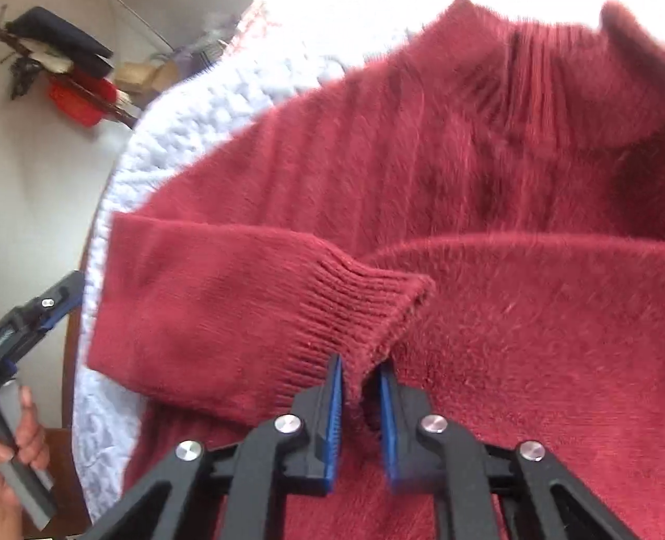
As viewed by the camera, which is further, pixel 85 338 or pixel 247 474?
pixel 85 338

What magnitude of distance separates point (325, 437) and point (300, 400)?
1.9 cm

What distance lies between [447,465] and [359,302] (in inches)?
2.93

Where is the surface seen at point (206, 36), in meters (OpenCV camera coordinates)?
(-0.812, -1.443, 1.488)

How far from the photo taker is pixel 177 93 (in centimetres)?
32.6

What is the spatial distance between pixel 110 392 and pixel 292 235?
25.7 centimetres

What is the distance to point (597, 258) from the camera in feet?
0.301

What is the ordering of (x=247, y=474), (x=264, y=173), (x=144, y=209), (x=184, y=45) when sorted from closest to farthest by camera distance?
(x=247, y=474) < (x=264, y=173) < (x=144, y=209) < (x=184, y=45)

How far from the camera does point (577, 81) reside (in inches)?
3.40

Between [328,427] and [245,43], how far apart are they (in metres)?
0.935

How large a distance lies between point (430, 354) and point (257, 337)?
7.6 cm

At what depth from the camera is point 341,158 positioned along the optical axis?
6.06 inches

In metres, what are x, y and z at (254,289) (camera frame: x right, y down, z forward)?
(-0.036, 0.009, 0.146)

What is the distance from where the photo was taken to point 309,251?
0.139 meters

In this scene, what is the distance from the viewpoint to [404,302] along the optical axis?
0.371ft

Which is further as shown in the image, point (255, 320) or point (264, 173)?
point (264, 173)

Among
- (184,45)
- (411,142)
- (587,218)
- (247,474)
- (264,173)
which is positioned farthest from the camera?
(184,45)

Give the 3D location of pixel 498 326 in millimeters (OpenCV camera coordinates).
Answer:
(62, 21, 108)

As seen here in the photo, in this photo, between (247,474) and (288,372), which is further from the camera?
(288,372)

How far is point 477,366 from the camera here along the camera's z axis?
10.9 cm

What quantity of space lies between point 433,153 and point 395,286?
0.203 feet

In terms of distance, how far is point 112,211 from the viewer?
32.2cm

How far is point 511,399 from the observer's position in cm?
10.2
